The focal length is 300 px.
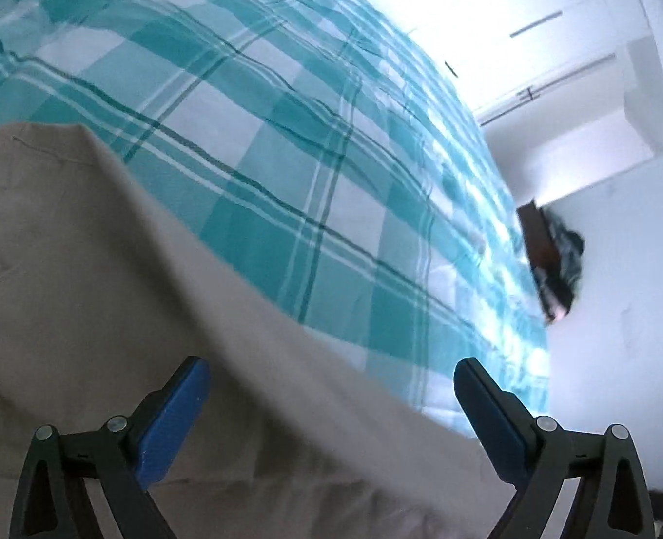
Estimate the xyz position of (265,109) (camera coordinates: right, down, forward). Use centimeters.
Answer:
(-6.6, -16.1, 26.9)

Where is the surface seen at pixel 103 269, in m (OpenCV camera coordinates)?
(-0.127, -0.001, 0.132)

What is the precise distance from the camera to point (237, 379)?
0.561 ft

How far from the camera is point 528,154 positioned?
2299 millimetres

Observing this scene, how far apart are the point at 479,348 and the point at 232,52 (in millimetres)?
537

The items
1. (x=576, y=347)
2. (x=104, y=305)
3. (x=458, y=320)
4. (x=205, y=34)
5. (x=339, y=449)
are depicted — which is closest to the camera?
(x=104, y=305)

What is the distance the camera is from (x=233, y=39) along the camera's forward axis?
0.267 meters

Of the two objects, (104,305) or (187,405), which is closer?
(187,405)

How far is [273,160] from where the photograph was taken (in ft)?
0.843

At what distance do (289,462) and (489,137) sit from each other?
2.871 m

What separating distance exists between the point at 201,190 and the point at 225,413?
0.155 m

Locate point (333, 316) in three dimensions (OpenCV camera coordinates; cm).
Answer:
(0.2, 3.9, 25.2)

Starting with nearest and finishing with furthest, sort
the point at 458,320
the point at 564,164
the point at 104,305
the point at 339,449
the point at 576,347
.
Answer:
the point at 104,305, the point at 339,449, the point at 458,320, the point at 576,347, the point at 564,164

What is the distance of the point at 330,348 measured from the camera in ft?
0.771

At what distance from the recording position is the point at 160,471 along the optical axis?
0.059m

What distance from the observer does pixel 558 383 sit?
1399 millimetres

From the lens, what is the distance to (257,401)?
0.174 metres

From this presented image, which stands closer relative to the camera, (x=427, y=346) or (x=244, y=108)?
(x=244, y=108)

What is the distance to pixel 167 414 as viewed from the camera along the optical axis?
0.070 metres

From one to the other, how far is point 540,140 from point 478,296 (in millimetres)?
2680

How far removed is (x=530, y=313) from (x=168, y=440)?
878 millimetres

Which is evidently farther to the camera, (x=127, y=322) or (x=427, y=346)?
(x=427, y=346)

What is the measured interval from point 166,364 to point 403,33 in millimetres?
1408
